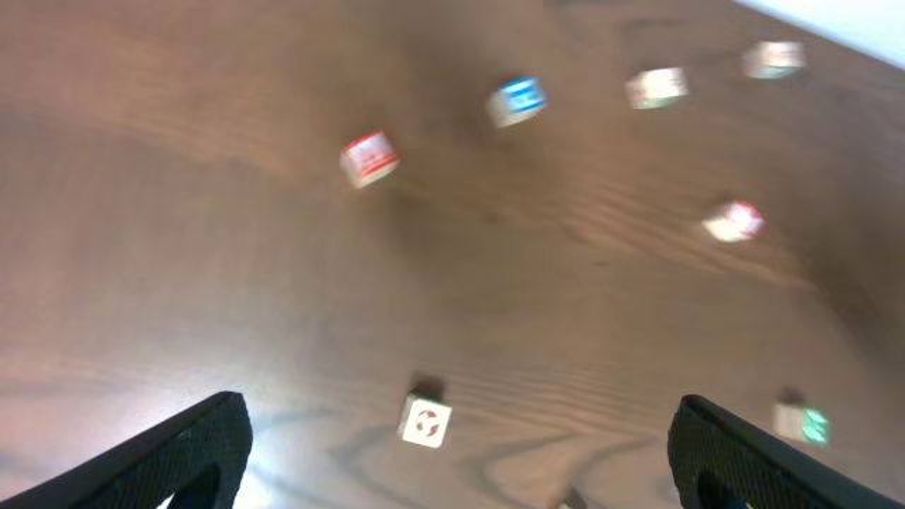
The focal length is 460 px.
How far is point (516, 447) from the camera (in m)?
0.41
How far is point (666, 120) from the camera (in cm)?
50.1
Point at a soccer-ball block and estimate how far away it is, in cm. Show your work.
Pixel: (426, 414)
Edges: (401, 414), (446, 429)
Span in the image = sqrt((446 - 401)^2 + (429 - 414)^2) = 47 px
Actual span: about 3.7 cm
Distance = focal length * actual span / span in the image = 460 * 3.7 / 47 = 36.2 cm
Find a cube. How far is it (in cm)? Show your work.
Pixel: (369, 160)
Edges: (357, 140), (379, 177)
Span in the image = sqrt((379 - 357)^2 + (177 - 140)^2) = 43 px
Actual span: about 3.4 cm
Distance = focal length * actual span / span in the image = 460 * 3.4 / 43 = 36.4 cm
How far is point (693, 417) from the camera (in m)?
0.09
